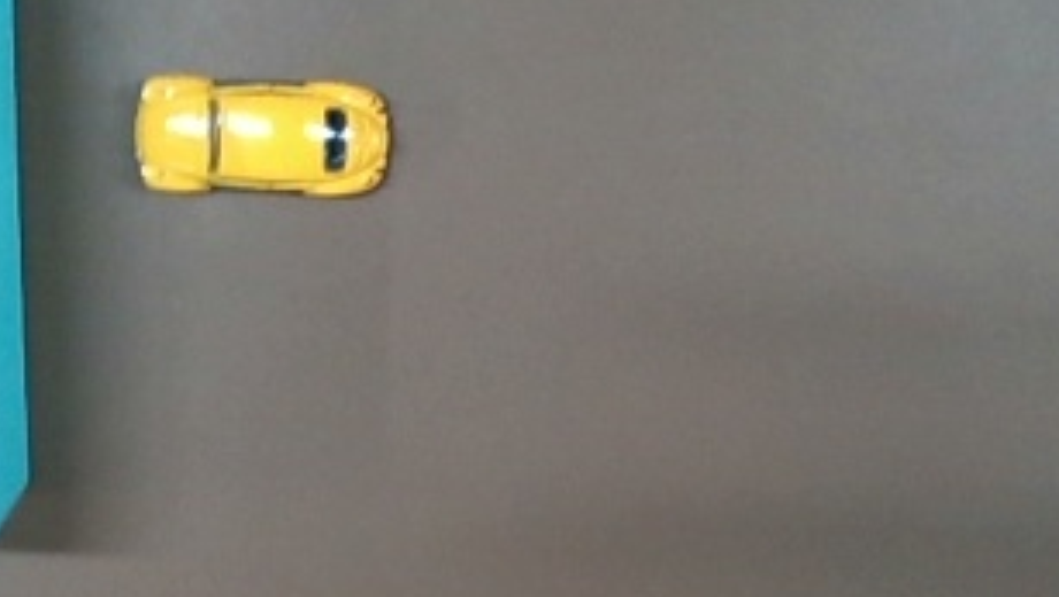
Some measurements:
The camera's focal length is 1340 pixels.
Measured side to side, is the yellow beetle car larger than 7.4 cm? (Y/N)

N

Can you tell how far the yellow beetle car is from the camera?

Around 54.3 cm

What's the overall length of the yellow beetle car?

Around 10.4 cm

